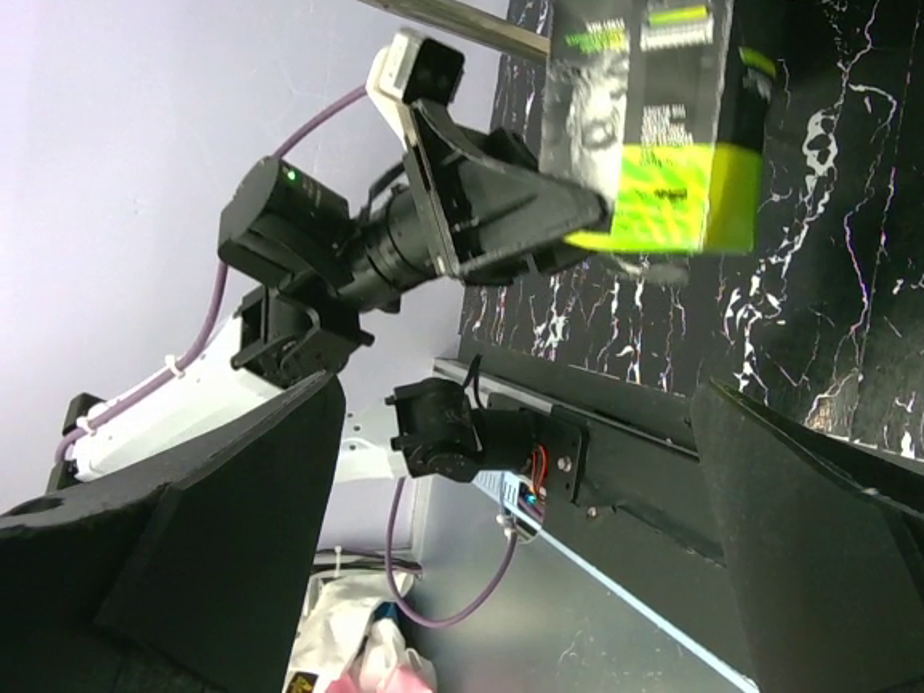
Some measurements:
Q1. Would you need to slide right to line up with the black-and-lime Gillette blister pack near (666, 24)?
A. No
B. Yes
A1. B.

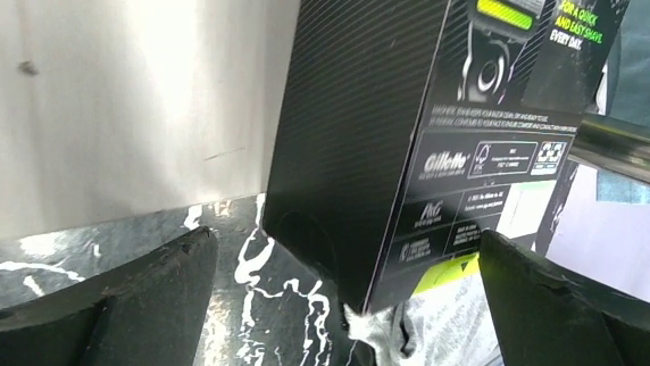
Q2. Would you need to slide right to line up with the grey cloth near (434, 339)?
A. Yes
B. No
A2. A.

